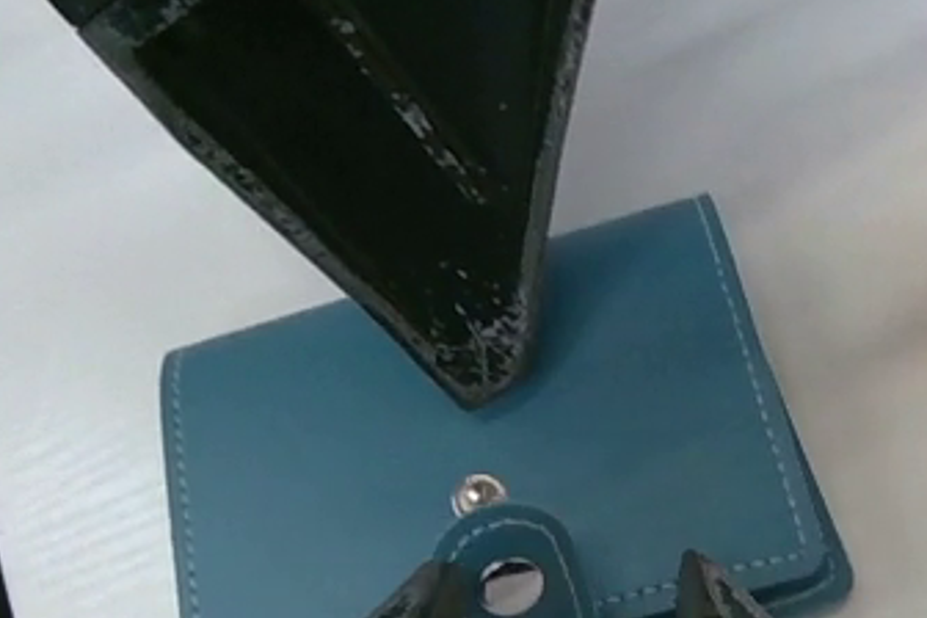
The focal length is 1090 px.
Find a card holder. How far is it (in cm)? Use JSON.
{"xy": [326, 470], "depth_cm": 18.8}
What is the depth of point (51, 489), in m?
0.21
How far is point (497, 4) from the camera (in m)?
0.14
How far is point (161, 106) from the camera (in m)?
0.12
